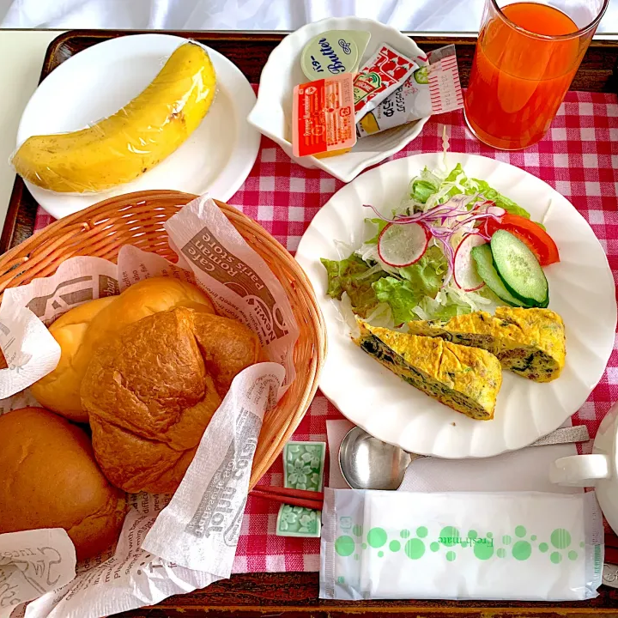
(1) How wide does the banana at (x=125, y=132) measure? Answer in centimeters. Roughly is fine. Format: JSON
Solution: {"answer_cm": 4}
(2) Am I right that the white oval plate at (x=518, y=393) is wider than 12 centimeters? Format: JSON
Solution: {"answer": true}
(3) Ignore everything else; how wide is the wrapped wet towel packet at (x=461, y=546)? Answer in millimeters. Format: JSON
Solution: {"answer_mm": 56}
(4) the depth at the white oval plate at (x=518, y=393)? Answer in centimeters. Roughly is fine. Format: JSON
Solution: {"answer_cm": 48}
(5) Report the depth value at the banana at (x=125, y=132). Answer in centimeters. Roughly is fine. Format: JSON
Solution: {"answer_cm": 52}
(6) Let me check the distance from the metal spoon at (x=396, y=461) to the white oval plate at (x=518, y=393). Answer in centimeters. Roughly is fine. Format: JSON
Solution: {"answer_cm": 8}
